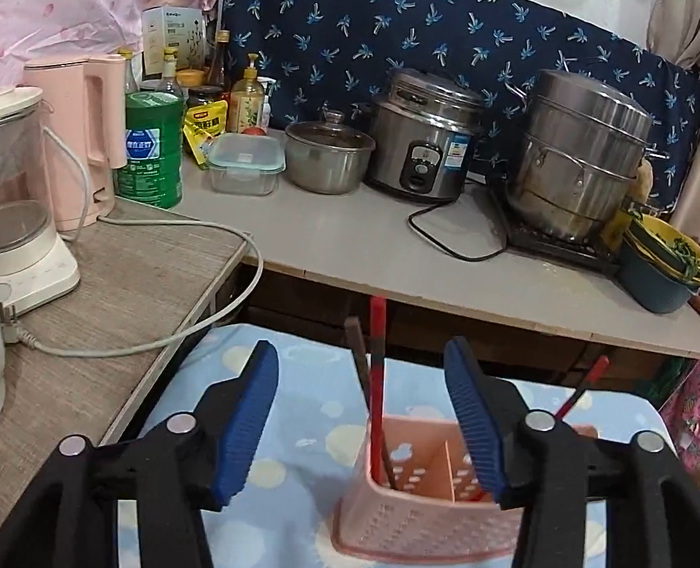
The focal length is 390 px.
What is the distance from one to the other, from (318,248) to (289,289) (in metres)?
0.078

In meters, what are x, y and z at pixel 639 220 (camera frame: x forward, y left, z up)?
(0.656, -0.609, 0.117)

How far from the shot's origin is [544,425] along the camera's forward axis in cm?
7.3

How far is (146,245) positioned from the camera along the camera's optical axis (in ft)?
1.584

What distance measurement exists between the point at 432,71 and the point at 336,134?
379 mm

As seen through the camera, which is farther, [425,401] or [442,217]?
[442,217]

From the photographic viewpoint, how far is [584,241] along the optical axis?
72.8 cm

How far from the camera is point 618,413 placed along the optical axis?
0.455 metres

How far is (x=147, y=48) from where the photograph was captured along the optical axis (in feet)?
2.315

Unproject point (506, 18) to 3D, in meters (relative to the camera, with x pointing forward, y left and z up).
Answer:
(0.766, -0.398, 0.660)

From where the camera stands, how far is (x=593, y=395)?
481mm

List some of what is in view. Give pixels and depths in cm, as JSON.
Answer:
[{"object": "pink basket", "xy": [422, 524], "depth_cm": 23.2}]

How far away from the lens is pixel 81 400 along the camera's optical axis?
0.922 ft

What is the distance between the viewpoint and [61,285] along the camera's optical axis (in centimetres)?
35.6

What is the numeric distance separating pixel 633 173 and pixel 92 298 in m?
0.944

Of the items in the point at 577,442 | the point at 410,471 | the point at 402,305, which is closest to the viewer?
the point at 577,442

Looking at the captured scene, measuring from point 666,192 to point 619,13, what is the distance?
568 millimetres

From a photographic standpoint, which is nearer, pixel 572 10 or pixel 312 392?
pixel 312 392
